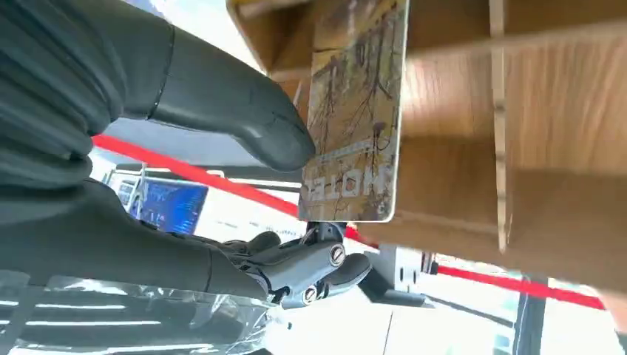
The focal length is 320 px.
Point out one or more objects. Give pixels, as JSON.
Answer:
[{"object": "brown patterned card", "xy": [356, 110]}]

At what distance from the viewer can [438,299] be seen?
139.21 inches
